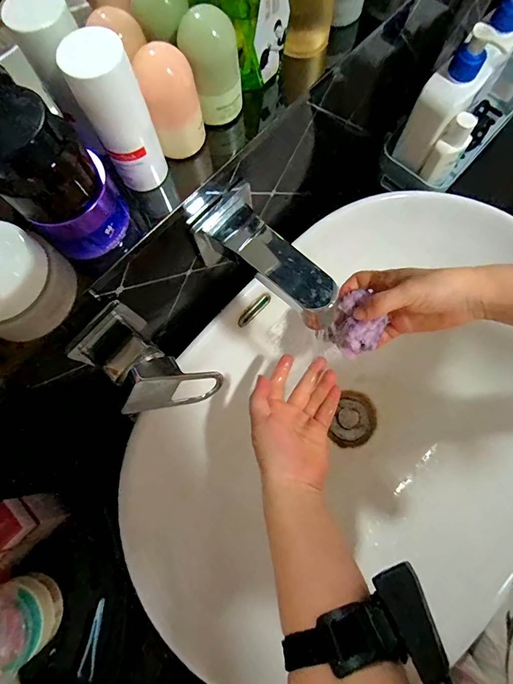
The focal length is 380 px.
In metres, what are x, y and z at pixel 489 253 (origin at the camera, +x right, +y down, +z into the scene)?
(0.292, -0.111, 0.473)

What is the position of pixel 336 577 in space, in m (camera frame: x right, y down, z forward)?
(0.066, 0.195, 0.313)

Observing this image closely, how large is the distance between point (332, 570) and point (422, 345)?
33.6 cm

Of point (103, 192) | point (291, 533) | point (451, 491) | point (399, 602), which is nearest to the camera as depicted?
point (103, 192)

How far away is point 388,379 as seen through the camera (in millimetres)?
550

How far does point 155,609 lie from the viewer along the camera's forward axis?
0.365 metres

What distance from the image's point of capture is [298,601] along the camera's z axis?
0.981ft

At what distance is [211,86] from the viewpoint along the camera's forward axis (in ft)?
0.818

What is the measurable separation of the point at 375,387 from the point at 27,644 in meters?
0.498

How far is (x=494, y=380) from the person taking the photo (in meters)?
0.492

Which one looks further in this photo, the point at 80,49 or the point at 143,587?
the point at 143,587

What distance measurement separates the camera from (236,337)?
0.474 metres

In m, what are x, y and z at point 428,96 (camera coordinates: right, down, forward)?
(0.193, -0.274, 0.422)

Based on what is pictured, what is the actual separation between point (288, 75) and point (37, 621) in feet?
1.853

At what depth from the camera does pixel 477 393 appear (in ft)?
1.651

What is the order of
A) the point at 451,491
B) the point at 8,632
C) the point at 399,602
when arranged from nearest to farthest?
the point at 399,602
the point at 8,632
the point at 451,491

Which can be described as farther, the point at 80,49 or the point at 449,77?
the point at 449,77

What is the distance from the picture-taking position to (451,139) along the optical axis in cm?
44.5

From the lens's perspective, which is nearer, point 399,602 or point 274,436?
point 399,602

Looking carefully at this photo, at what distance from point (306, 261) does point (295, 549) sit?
0.243 meters

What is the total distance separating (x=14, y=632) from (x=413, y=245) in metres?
0.618

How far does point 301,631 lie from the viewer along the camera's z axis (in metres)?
0.287

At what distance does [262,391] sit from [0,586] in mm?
326
